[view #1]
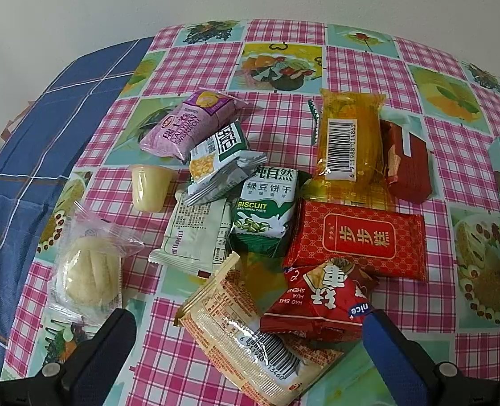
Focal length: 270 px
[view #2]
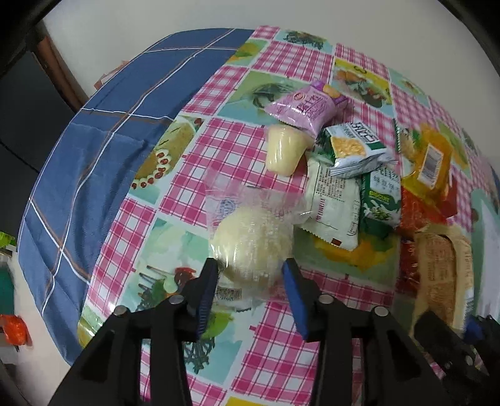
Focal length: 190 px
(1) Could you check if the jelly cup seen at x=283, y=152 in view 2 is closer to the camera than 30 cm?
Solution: yes
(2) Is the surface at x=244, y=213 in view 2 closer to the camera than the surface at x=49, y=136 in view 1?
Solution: yes
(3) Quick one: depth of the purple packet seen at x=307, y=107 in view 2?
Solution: approx. 16.6 cm
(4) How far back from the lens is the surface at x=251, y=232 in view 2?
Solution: approx. 12.0 cm
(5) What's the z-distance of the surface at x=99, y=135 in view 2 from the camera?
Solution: approx. 20.5 cm
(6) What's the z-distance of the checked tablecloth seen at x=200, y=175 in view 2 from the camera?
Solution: approx. 17.8 cm
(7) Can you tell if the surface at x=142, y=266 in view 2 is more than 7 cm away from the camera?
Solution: yes
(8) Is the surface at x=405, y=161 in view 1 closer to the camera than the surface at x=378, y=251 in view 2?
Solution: no
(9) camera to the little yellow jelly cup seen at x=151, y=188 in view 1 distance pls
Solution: approx. 22.2 cm
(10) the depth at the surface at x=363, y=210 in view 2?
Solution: approx. 14.4 cm
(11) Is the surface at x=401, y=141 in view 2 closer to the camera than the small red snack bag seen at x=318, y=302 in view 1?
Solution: no
